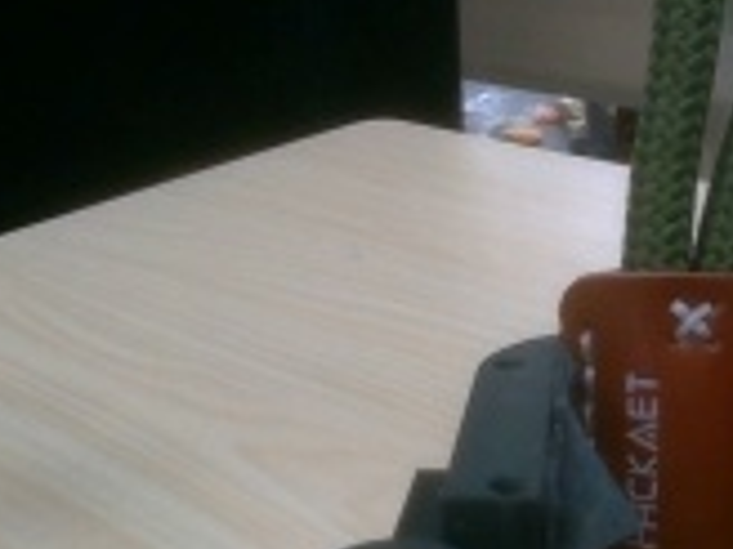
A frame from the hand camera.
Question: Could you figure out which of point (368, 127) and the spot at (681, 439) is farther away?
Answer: It would be point (368, 127).

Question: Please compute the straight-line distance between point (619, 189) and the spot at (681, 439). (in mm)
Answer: Best guess: 531 mm.

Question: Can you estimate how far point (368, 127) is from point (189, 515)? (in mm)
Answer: Straight line: 464 mm.

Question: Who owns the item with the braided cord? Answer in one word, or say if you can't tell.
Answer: Unknown

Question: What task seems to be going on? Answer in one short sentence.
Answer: A gripper seems to be holding or handling a tag on a braided cord above a wooden surface.

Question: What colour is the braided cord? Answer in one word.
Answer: Green

